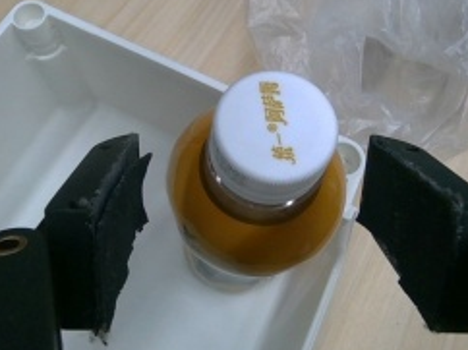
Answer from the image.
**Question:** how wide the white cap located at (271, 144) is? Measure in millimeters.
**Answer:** 28 millimeters

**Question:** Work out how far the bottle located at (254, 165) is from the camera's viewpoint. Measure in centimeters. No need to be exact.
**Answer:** 9 centimeters

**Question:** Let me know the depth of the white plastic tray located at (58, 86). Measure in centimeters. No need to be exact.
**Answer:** 26 centimeters

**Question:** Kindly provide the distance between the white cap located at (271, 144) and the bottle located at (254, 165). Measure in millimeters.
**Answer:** 6 millimeters

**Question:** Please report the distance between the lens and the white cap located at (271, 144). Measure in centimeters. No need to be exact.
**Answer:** 10 centimeters

